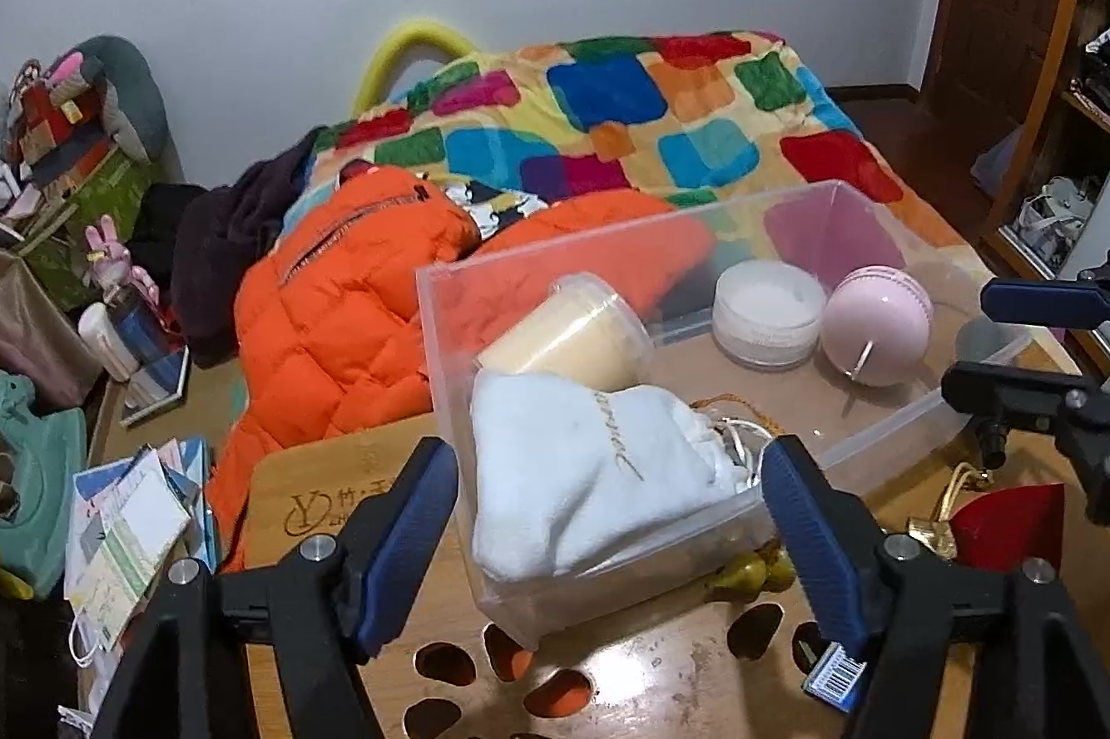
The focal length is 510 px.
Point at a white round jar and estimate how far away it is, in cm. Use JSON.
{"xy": [765, 315], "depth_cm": 26.4}
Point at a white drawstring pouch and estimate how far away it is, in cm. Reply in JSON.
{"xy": [587, 473], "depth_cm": 13.1}
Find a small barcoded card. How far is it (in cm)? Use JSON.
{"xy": [836, 677], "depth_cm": 14.7}
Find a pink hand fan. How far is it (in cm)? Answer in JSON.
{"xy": [878, 327], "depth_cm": 22.9}
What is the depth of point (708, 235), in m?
0.28
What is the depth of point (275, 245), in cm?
64.8
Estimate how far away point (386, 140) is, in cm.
69.4
